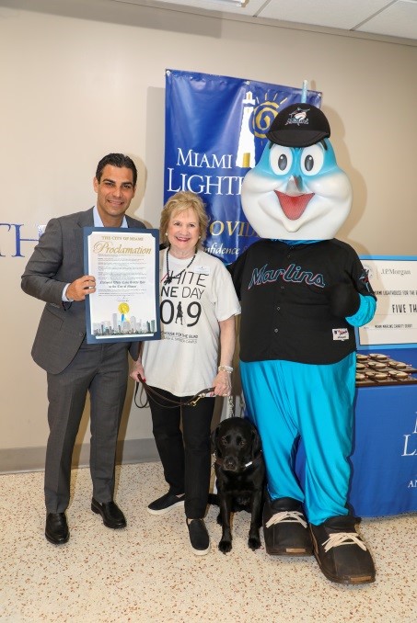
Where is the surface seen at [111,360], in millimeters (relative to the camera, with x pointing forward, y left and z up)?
(2127, 396, -202)

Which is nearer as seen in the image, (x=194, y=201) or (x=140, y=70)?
(x=194, y=201)

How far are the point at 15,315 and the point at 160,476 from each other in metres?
1.13

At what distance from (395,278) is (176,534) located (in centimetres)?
175

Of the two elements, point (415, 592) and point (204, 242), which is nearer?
point (415, 592)

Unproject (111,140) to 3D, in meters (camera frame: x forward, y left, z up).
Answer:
(2.63, 0.49, 0.87)

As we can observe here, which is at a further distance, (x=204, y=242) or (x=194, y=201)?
(x=204, y=242)

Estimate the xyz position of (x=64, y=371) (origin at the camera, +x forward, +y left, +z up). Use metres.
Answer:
(2.03, 0.56, -0.24)

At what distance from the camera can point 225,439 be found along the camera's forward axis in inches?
81.2

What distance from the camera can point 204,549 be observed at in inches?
81.7

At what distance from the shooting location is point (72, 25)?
2486mm

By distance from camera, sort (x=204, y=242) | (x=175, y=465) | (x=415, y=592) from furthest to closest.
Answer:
(x=204, y=242)
(x=175, y=465)
(x=415, y=592)

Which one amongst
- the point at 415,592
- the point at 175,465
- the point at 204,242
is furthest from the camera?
the point at 204,242

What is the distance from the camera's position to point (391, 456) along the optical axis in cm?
229

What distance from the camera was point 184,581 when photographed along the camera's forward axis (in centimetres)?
193

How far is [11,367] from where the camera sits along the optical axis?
269 centimetres

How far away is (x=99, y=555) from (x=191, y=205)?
1.43 meters

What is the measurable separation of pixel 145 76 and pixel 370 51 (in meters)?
1.29

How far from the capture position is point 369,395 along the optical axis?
2.23m

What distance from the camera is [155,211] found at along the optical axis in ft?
9.15

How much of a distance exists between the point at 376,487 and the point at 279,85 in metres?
2.03

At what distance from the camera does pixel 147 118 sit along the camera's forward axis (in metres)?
2.65

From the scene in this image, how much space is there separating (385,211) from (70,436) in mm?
2211
